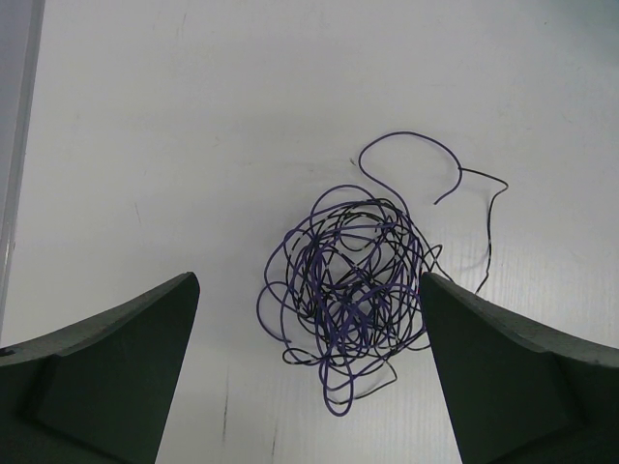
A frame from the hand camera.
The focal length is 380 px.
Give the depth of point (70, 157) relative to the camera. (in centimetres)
33.3
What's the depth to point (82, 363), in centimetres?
7.6
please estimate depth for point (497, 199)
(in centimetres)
28.5
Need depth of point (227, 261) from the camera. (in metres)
0.307
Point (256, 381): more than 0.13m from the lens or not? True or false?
True
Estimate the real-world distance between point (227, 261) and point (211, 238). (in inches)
0.9
